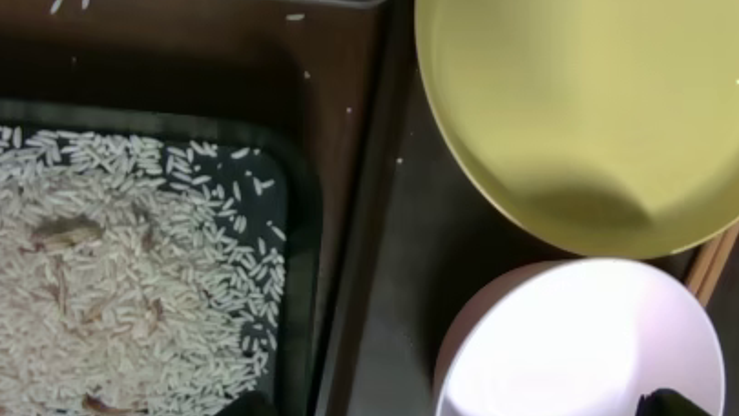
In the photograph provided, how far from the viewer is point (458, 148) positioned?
227 mm

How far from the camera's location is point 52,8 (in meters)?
0.213

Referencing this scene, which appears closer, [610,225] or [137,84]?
[137,84]

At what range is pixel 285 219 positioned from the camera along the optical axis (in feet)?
0.756

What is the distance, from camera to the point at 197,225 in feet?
0.741

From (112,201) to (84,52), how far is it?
2.03 inches

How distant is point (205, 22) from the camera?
0.723 feet

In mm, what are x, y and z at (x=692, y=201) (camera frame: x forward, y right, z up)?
(248, 144, 3)

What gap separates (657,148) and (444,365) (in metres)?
0.133

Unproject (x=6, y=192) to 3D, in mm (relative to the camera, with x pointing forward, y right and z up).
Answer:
(214, -119, 5)

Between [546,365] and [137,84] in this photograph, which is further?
[546,365]

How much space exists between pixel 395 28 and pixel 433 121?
0.125 feet

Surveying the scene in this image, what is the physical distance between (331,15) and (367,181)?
6.3 centimetres

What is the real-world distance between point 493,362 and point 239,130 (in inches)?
5.49

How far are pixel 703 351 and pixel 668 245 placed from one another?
4.6 centimetres

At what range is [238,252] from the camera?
0.229 metres

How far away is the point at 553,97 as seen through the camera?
239 millimetres

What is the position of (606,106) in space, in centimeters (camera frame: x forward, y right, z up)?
(24.3, 10.2, 4.4)

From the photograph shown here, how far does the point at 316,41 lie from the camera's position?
0.742ft

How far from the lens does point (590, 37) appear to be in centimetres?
23.8

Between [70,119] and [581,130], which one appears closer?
[70,119]
